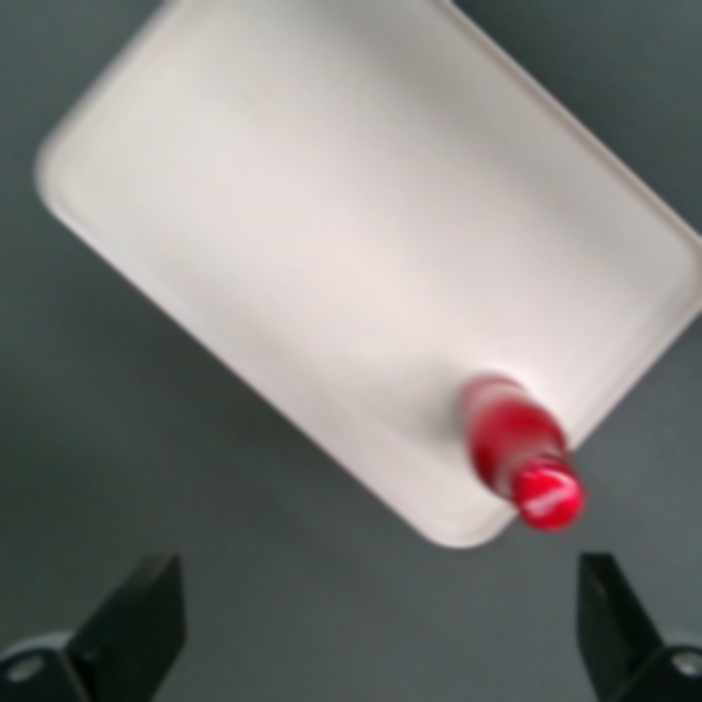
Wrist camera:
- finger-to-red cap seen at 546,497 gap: 161 millimetres.
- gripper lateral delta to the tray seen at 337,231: 41 millimetres left.
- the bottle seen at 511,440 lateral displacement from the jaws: 57 millimetres right.
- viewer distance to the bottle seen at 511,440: 332 millimetres.
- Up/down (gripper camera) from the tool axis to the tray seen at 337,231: Up.
